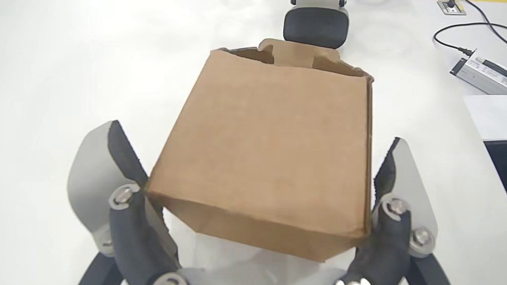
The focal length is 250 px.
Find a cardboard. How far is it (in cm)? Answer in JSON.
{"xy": [265, 158], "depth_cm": 9.7}
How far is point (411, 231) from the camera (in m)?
0.077
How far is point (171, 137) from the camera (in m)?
0.102
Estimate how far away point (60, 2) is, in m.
0.308
